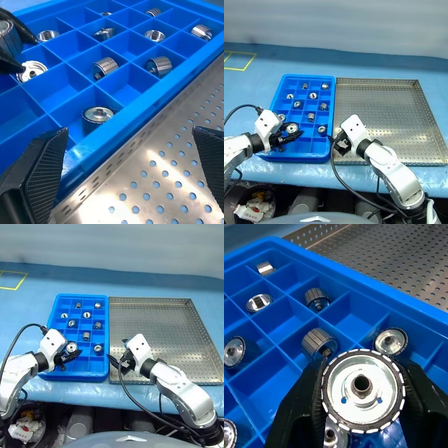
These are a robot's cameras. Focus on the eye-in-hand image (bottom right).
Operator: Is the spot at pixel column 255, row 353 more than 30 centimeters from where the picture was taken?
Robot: no
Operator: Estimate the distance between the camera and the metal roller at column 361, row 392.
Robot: roughly 7.5 centimeters
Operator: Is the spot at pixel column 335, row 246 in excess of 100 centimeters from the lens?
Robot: no
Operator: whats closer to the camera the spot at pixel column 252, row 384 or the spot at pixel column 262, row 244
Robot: the spot at pixel column 252, row 384
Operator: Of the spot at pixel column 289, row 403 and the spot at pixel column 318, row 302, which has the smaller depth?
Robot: the spot at pixel column 289, row 403
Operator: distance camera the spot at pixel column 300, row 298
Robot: roughly 24.2 centimeters
